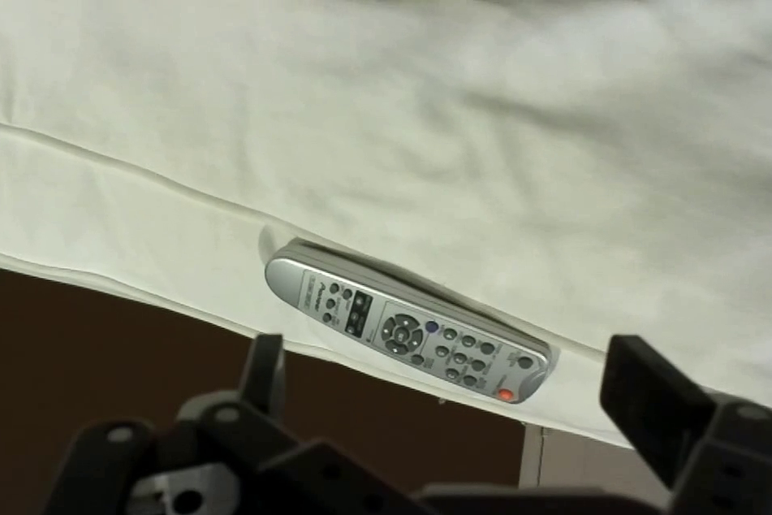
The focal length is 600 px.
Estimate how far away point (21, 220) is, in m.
0.423
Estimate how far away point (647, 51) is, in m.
0.295
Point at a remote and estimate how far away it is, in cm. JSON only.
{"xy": [444, 339], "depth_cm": 32.6}
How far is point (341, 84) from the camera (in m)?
0.312
